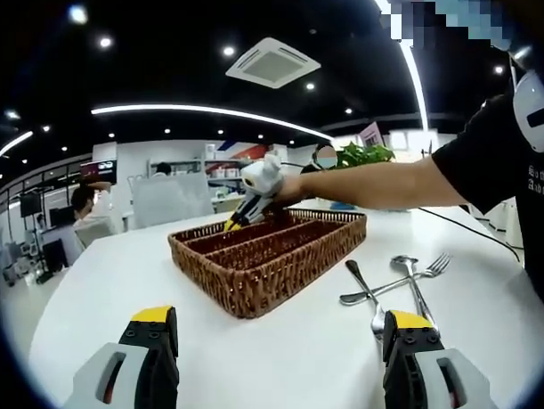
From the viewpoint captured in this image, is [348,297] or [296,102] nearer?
[348,297]

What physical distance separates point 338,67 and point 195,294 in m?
3.092

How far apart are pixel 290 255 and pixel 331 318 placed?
0.077 metres

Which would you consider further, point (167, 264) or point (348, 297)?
point (167, 264)

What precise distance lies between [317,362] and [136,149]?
16.260ft

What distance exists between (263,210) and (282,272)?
0.224 metres

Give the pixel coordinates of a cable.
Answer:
[473, 231]

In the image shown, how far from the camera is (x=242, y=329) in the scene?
14.0cm

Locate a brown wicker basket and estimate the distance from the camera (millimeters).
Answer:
[255, 280], 155 millimeters

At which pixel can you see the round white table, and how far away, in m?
[281, 364], 0.097 m

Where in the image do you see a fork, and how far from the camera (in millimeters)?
(352, 299), 164 millimeters

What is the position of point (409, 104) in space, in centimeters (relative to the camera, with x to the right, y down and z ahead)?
(279.9, -218.5, 274.5)

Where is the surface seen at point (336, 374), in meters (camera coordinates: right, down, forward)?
(0.040, 0.110, 0.079)

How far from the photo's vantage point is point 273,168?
1.212 ft

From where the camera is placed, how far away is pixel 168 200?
35.46 inches

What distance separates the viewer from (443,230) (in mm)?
353

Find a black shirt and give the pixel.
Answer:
[522, 168]

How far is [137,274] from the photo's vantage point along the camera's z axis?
24.6 cm

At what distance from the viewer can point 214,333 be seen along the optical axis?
5.20 inches

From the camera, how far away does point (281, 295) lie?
0.585 feet

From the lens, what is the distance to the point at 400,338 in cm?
5.5

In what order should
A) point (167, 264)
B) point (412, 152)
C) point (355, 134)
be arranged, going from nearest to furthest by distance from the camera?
1. point (167, 264)
2. point (412, 152)
3. point (355, 134)
